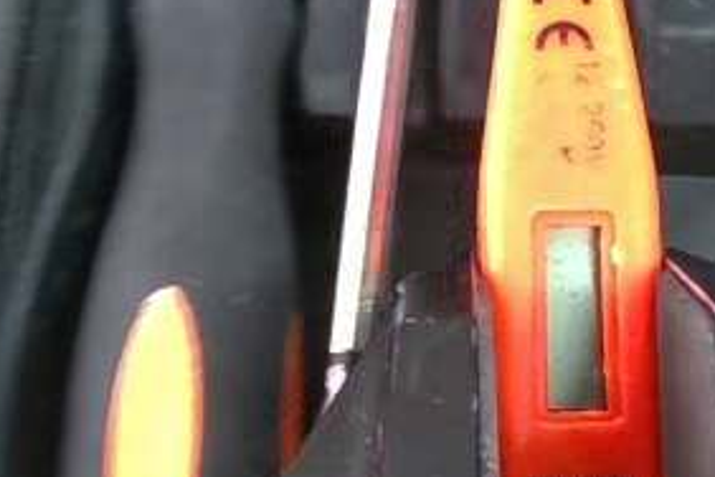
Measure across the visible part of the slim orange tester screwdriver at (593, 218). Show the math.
True span ≈ 1.6 cm
Opposite edges: (481, 222), (658, 216)
Span in pixels = sqrt((658 - 481)^2 + (222 - 216)^2) = 177 px
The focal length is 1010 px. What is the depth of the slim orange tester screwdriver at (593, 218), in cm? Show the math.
Distance from the camera = focal length * true span / span in pixels = 1010 * 1.6 / 177 = 9.1 cm
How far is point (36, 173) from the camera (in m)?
0.108
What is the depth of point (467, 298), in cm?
8.5
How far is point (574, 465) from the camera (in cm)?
8.6
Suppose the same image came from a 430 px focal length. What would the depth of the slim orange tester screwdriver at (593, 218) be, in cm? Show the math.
Distance from the camera = focal length * true span / span in pixels = 430 * 1.6 / 177 = 3.9 cm
